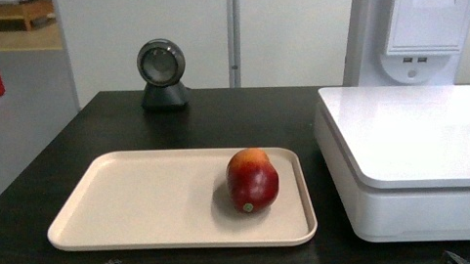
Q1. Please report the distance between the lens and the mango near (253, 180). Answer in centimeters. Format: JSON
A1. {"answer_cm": 45.5}

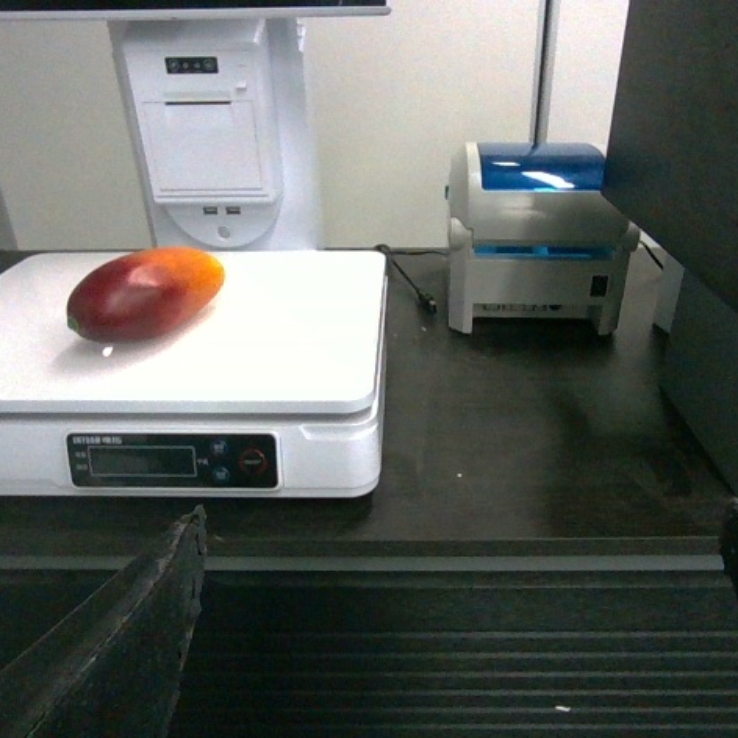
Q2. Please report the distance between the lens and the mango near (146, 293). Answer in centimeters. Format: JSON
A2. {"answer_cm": 42.0}

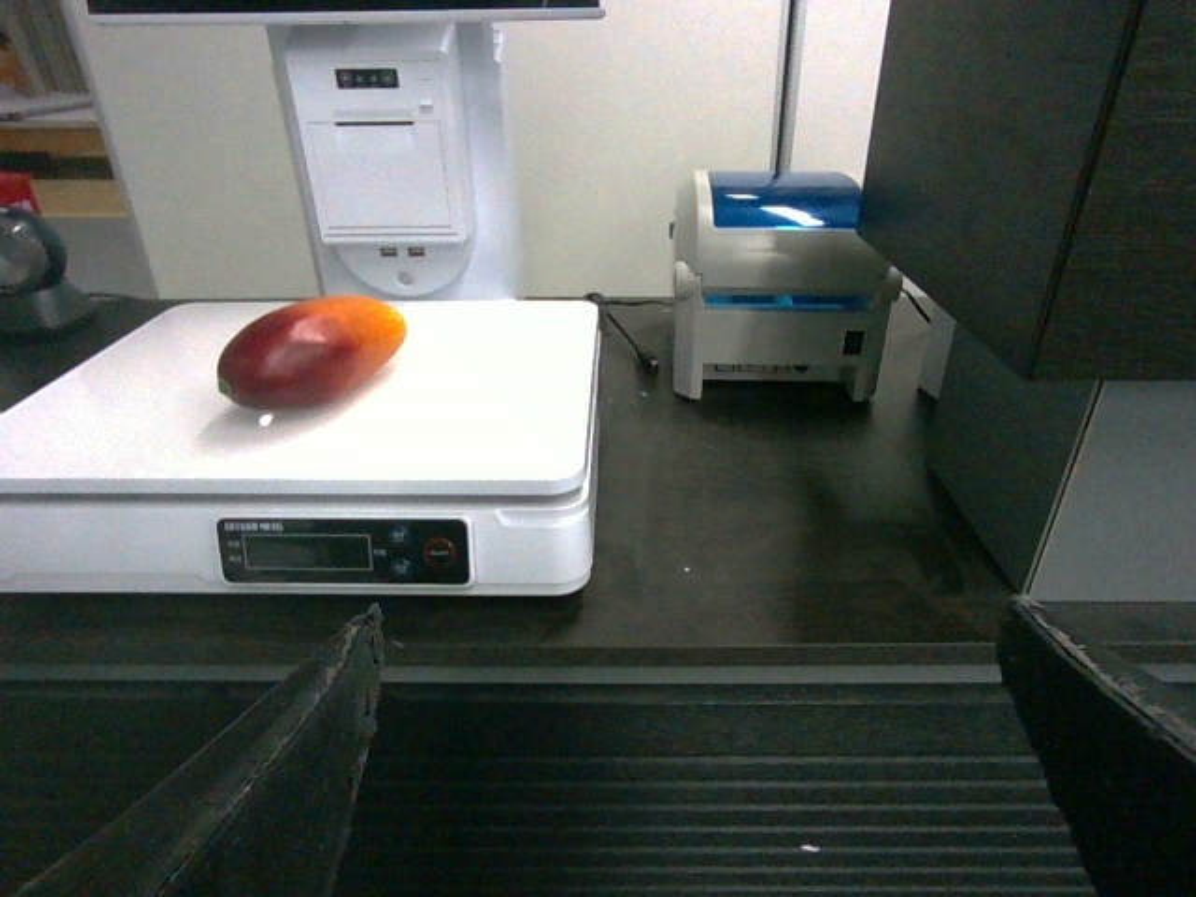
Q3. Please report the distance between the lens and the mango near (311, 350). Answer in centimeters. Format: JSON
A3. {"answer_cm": 42.0}

